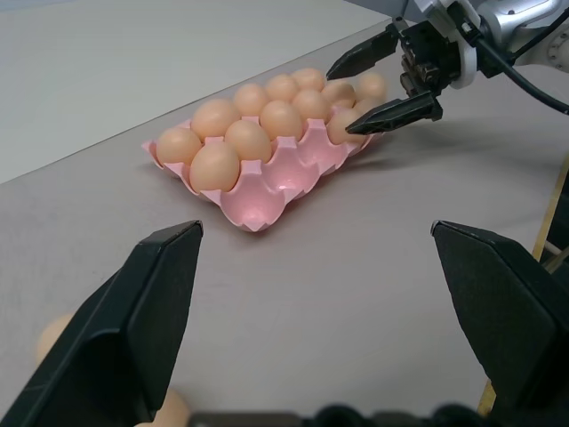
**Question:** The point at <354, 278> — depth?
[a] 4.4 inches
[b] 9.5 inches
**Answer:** b

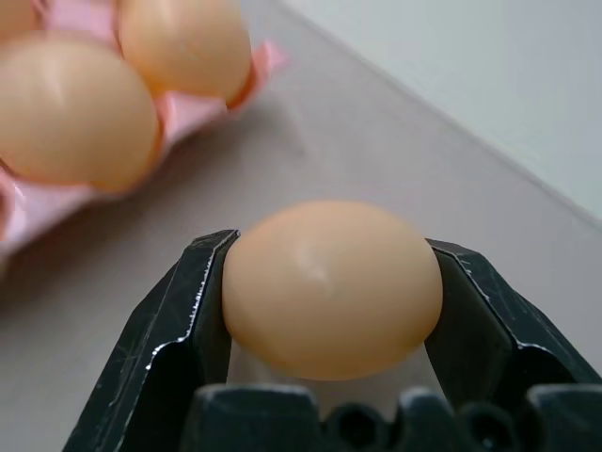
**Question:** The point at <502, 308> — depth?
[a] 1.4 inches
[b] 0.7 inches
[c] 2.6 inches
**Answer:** c

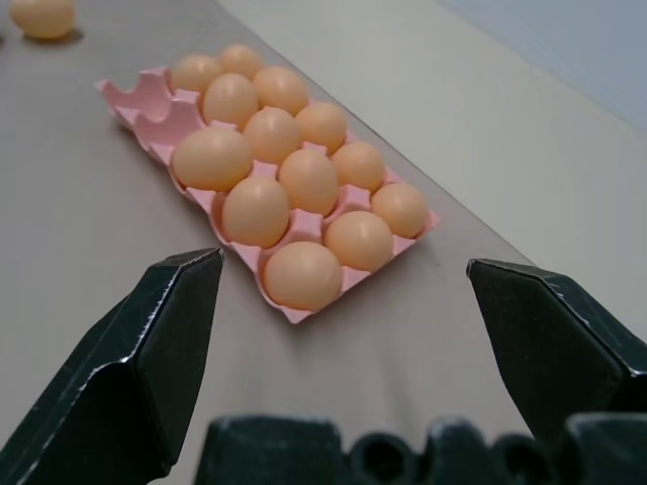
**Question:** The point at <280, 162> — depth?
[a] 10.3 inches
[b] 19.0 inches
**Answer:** a

